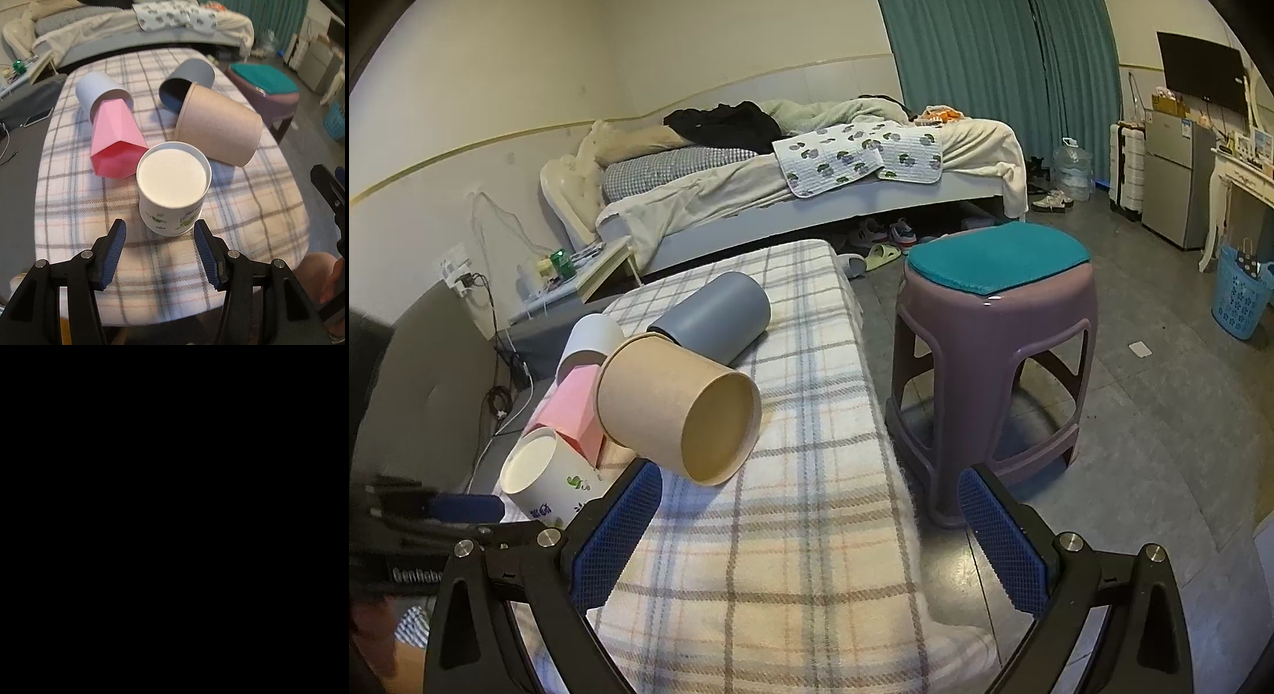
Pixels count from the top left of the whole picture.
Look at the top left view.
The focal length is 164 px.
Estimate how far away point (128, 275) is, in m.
0.155
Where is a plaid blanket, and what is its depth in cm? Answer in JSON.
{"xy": [257, 212], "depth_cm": 17.7}
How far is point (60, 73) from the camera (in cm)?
100.1
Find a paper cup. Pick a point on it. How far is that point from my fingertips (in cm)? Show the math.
Where the fingertips would meet: at (159, 224), depth ≈ 13.1 cm
Paper cup: at (173, 189), depth ≈ 10.9 cm
Forward = object depth - fingertip depth = 10.9 - 13.1 = -2.2 cm
Right of the fingertips ≈ 0.9 cm
Down from the fingertips ≈ -3.0 cm
Distance = sqrt(forward^2 + right^2 + down^2) = sqrt((-2.2)^2 + 0.9^2 + (-3.0)^2) = 3.8 cm
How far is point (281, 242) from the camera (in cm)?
15.8
